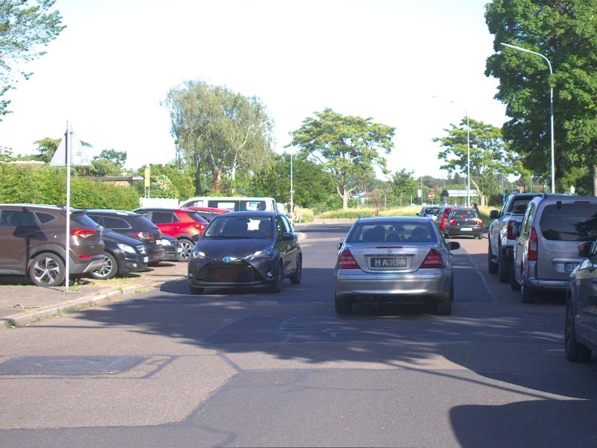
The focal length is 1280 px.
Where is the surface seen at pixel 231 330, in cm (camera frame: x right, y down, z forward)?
(-85, 135, 1632)

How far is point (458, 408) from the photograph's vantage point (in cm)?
952

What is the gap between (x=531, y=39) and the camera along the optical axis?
61206 millimetres

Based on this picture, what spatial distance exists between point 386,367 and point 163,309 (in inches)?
332

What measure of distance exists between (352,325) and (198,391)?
20.4 feet

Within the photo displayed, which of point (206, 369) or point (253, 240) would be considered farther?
point (253, 240)

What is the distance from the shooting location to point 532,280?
70.5 feet

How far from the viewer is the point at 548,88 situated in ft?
203

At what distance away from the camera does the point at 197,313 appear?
62.8 ft

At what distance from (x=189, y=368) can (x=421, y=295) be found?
5.73m

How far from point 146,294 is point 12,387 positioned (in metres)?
12.9

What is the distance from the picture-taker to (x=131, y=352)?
13.8 metres

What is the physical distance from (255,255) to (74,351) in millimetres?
9358

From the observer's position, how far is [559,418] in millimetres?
9279

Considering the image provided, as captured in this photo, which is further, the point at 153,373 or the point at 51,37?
the point at 51,37

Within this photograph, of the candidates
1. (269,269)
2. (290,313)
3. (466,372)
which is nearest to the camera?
(466,372)

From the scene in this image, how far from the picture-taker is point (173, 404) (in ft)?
32.7

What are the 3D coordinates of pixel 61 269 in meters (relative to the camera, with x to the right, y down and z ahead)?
(-4.72, 0.90, 25.47)

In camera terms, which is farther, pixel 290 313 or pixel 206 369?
pixel 290 313

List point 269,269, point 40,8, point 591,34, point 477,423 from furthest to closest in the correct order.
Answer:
point 591,34 > point 40,8 > point 269,269 > point 477,423

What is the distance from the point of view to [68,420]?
9.25 metres

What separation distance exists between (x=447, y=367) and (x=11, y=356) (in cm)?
475

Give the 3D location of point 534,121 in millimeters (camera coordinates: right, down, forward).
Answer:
(12031, -5185, 65212)
